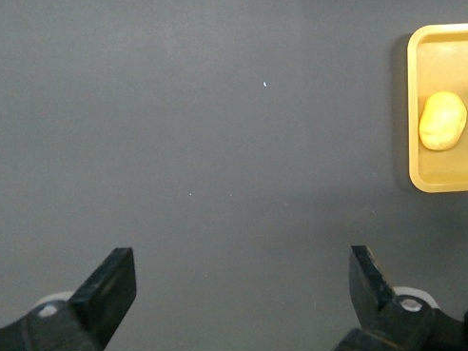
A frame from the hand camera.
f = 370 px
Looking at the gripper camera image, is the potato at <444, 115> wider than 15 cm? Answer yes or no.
no
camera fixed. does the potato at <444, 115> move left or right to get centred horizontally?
left
